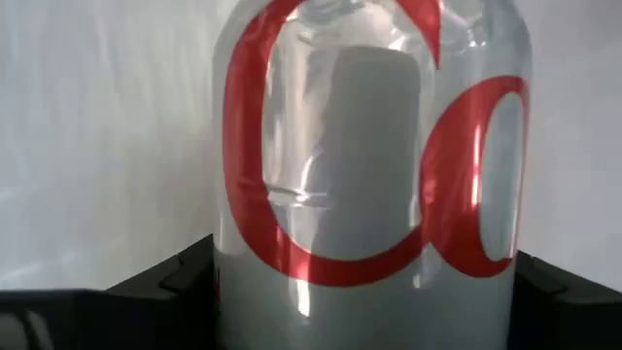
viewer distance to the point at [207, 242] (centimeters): 8.2
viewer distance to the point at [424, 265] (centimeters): 5.9
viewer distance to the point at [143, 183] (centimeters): 10.4
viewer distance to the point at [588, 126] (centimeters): 12.0
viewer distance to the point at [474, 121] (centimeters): 6.2
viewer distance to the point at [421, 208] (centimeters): 6.0
